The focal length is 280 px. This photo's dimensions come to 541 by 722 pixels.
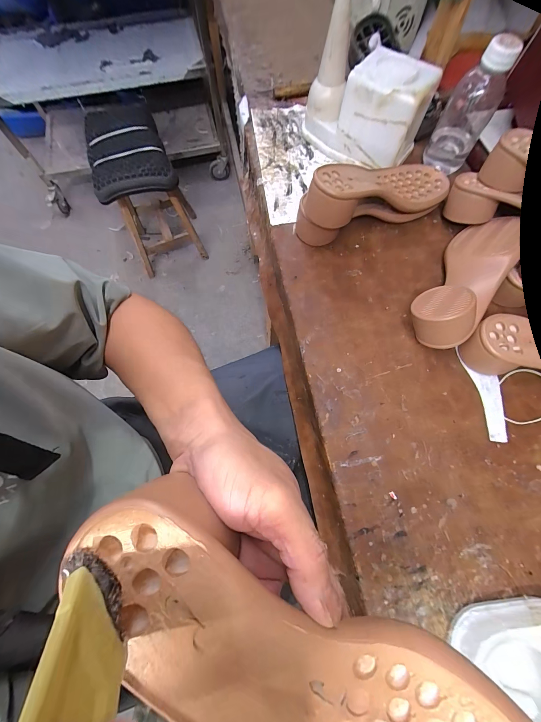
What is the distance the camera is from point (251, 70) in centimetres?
60.3

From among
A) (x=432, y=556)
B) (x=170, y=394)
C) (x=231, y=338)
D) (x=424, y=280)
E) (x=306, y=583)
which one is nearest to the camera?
(x=306, y=583)

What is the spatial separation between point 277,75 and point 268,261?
43.2 cm

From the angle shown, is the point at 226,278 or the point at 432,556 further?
the point at 226,278

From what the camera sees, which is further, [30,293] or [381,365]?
[381,365]

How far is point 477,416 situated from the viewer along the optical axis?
343 mm

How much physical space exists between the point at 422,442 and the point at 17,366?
0.40m

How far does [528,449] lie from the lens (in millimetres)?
330

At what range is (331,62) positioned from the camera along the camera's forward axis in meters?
0.41

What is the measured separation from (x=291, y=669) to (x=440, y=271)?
0.47 metres

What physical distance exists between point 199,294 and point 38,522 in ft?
3.75

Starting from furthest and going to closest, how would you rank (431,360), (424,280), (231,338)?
(231,338) > (424,280) > (431,360)

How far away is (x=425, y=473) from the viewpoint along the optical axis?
1.067 feet

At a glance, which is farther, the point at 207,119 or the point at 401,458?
the point at 207,119

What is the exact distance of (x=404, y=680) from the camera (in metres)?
0.13

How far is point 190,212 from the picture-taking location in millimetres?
1335

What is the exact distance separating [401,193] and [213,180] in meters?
1.34

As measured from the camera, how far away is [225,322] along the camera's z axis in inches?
45.88

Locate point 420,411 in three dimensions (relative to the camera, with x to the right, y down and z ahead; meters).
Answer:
(0.192, 0.063, 0.349)

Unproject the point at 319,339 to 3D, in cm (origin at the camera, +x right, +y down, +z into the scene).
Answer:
(6.9, -3.1, 38.5)

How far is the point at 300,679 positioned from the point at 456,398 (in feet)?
1.10

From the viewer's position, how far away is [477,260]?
1.217 ft

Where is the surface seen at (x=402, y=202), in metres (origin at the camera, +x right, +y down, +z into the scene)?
(0.195, -0.234, 0.399)
